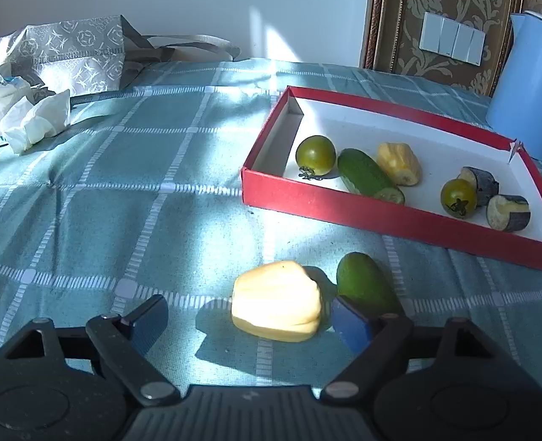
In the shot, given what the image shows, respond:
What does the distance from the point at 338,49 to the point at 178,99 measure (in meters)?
0.46

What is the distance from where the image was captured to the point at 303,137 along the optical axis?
328mm

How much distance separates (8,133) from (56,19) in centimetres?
55.5

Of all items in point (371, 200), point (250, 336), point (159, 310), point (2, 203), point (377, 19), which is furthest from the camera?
point (377, 19)

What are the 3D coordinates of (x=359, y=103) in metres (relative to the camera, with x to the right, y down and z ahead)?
(0.107, -0.138, 0.348)

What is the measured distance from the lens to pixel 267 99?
394 millimetres

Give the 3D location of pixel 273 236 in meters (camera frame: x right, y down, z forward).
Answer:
(0.002, 0.011, 0.229)

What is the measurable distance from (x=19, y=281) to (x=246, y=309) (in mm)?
174

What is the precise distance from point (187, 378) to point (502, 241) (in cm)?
24.4

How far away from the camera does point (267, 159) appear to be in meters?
0.29

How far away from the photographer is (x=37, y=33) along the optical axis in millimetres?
323

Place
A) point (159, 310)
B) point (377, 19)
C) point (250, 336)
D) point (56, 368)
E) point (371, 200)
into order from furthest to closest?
point (377, 19) > point (371, 200) > point (250, 336) > point (159, 310) > point (56, 368)

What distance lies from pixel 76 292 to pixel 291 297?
0.460 ft

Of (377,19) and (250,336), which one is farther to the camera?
(377,19)

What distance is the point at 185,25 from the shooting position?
61.0 centimetres

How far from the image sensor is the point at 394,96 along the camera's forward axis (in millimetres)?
450

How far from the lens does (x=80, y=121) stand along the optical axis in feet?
1.14

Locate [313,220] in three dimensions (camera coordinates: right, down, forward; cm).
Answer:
(3.3, 0.0, 24.2)

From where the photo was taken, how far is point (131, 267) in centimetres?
19.5

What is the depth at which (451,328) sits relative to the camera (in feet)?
0.27

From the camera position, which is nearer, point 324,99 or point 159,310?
point 159,310

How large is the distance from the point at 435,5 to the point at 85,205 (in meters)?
0.73
